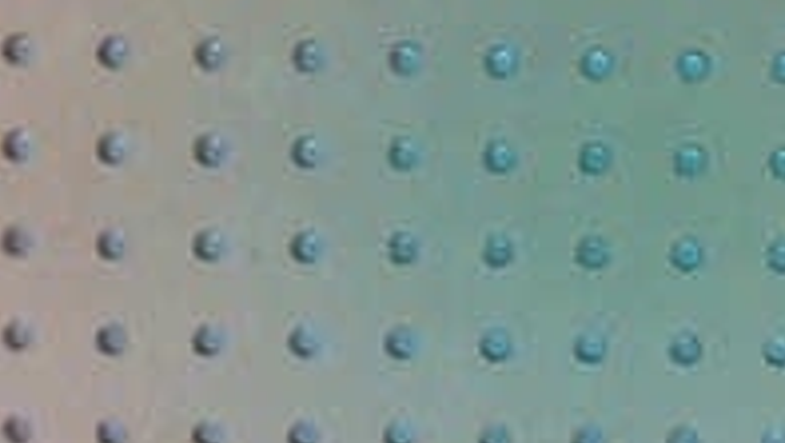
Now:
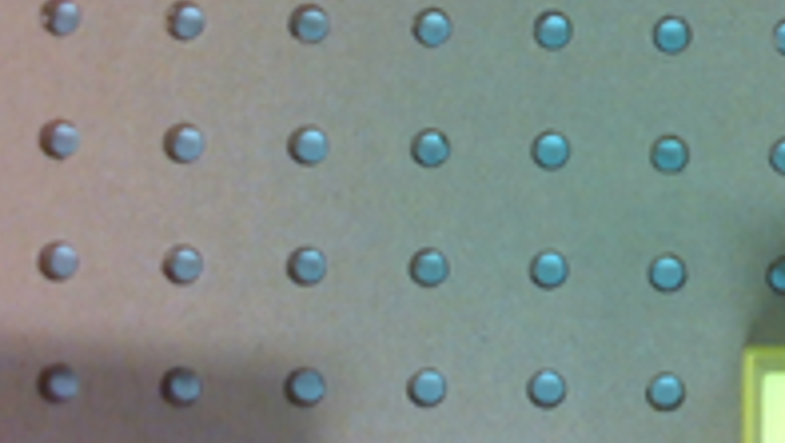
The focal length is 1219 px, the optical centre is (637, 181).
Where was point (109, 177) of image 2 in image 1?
[437, 371]
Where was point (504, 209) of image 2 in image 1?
[742, 397]
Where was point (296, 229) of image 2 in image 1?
[581, 411]
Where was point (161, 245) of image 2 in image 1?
[477, 424]
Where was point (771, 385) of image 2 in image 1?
out of view
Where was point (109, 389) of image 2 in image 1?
out of view
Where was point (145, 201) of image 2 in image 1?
[465, 390]
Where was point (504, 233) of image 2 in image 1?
[742, 415]
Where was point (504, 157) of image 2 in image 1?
[742, 356]
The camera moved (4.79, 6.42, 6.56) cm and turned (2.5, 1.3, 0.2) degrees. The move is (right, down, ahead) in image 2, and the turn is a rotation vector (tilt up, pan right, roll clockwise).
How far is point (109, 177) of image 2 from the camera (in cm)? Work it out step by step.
Match in image 1: (437, 371)
Lens distortion: small
With the camera's turn undone = (437, 371) rotated by (-2.5, -1.3, -0.2) degrees = (408, 428)
Disparity in x = 408 - 109 = 299 px
Pixels from centre = 408 - 637 = -229 px
Depth = (focal length * move right - pixels from centre * move ahead) / disparity = (1219 * 4.79 - (-229) * 6.56) / 299 = (5839.01 - (-1502.24)) / 299 = 7341.25 / 299 = 24.6 cm
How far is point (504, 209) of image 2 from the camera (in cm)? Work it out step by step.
Match in image 1: (742, 397)
Lens distortion: small
With the camera's turn undone = (742, 397) rotated by (-2.5, -1.3, -0.2) degrees = (716, 452)
Disparity in y = 452 - 209 = 243 px
Pixels from centre = 452 - 181 = 271 px
Depth = (focal length * move down - pixels from centre * move ahead) / disparity = (1219 * 6.42 - 271 * 6.56) / 243 = (7825.98 - 1777.76) / 243 = 6048.22 / 243 = 24.9 cm
